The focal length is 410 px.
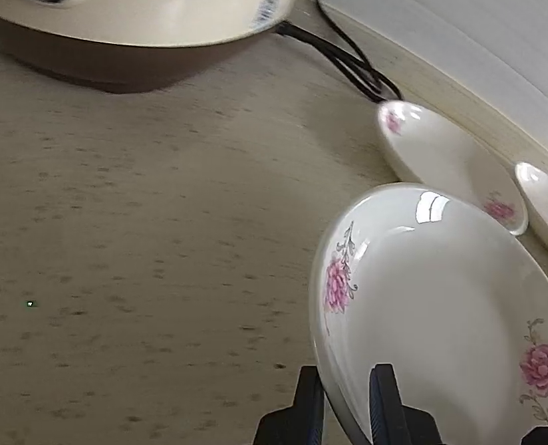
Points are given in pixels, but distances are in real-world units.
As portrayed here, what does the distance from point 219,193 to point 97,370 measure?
0.355 feet

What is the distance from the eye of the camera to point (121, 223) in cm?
17.0

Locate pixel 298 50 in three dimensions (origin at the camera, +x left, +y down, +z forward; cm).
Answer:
(-1.8, -16.8, 37.3)

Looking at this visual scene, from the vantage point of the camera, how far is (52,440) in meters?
0.103

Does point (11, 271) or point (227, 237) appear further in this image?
point (227, 237)

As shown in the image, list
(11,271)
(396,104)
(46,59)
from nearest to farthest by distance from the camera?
(11,271), (46,59), (396,104)

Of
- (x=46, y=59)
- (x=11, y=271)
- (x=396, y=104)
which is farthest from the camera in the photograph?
(x=396, y=104)

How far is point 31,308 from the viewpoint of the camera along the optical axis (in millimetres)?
129

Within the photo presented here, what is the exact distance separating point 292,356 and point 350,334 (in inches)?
1.34

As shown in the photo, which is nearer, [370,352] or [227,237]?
[370,352]

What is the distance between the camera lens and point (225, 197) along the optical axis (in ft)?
0.672

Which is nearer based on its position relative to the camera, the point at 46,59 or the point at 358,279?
the point at 358,279

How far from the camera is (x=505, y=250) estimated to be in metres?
0.178

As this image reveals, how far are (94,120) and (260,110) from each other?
112mm

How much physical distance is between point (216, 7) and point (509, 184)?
0.276m

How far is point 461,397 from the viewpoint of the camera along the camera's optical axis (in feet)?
0.464

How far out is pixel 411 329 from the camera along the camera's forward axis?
5.93 inches

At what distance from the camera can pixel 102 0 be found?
15.9 cm

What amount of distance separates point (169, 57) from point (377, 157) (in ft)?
0.542

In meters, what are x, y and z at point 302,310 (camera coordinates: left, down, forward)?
(-0.012, 0.038, 0.176)

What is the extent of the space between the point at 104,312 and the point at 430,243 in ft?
0.459

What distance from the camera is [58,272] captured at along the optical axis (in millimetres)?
142

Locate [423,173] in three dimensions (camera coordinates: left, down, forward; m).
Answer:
(-0.115, -0.040, 0.303)
